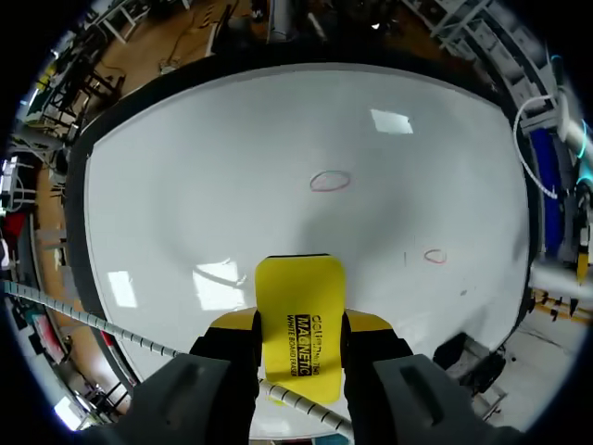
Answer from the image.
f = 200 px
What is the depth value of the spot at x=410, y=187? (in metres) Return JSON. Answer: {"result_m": 0.192}
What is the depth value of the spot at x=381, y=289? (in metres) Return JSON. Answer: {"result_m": 0.193}
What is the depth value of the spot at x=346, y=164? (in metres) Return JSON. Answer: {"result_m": 0.187}
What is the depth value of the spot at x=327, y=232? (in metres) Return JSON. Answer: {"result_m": 0.188}
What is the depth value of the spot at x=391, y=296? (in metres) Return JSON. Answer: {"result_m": 0.194}
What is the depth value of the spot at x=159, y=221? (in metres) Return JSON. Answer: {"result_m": 0.177}
